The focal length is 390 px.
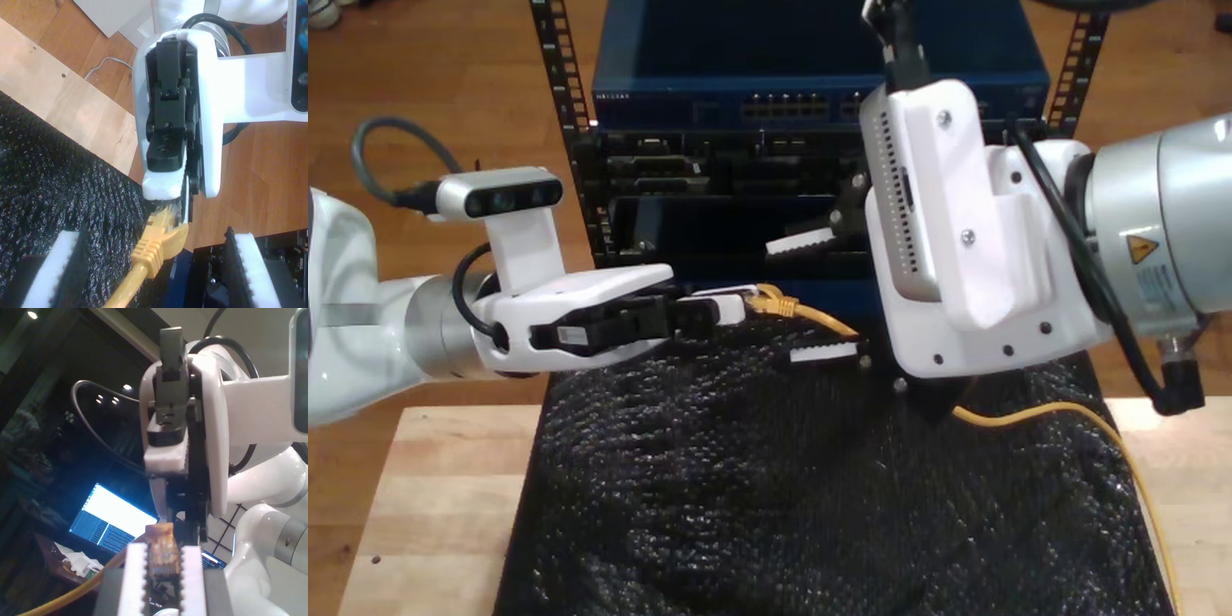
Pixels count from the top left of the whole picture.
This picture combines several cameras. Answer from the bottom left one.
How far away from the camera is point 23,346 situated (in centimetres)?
275.8

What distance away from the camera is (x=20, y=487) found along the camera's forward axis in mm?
2876

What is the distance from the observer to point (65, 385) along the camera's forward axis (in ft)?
9.559

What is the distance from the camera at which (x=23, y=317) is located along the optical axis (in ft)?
9.156

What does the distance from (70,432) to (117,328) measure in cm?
86.6

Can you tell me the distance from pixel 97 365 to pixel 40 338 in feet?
1.373

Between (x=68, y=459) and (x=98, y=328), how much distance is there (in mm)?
974

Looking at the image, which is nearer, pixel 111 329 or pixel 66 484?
pixel 111 329

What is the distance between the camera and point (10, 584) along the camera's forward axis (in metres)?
2.209

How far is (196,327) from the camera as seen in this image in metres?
2.549

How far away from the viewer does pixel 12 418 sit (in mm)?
2807

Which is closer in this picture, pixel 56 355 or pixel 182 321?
pixel 182 321

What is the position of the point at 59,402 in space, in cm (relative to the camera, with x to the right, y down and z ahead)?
(-68.9, -44.1, 293.1)

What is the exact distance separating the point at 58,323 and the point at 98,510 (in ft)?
4.376

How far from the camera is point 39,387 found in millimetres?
2865

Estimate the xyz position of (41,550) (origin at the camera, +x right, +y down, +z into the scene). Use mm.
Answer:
(-590, 463, 2096)

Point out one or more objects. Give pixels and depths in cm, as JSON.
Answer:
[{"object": "lit laptop screen", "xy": [111, 523], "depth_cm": 232.8}]
